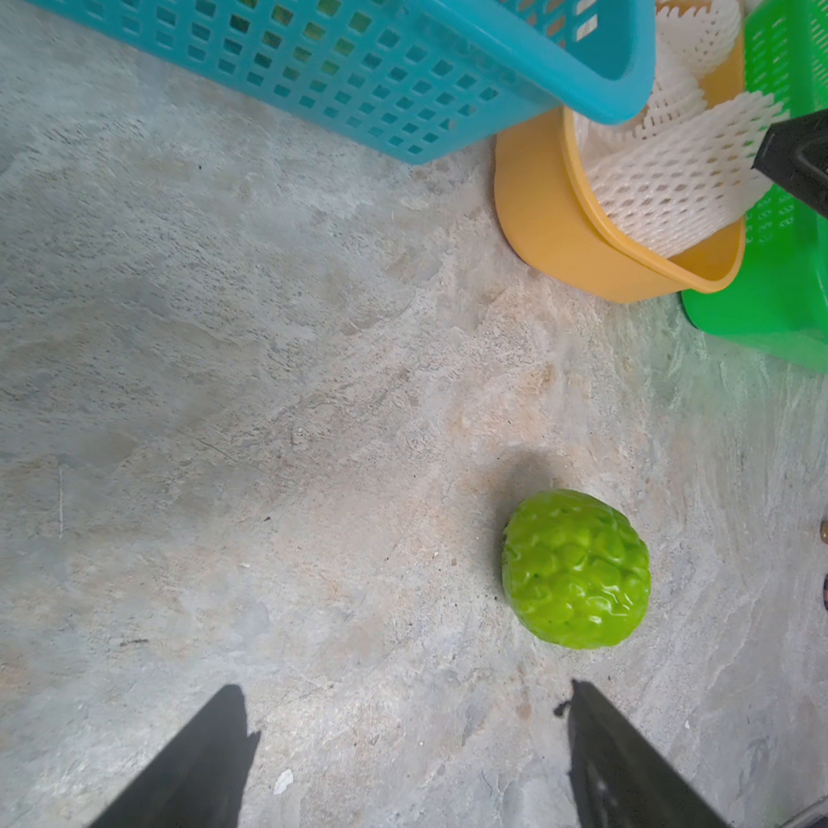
### Jaw opening for the fruit? Report lengths in cm.
6.6 centimeters

### Tell me how far into the scene the blue basket near (x=414, y=76) sits, measured from the camera. Report lengths in cm.
16.6 centimeters

### Order the fruit and the green basket near (x=819, y=303) by distance to the camera: which is closest?
the fruit

### If you stretched a string from the green basket near (x=819, y=303) straight to the fruit near (x=575, y=550), how long would it be? Report lengths in cm.
20.7 centimeters

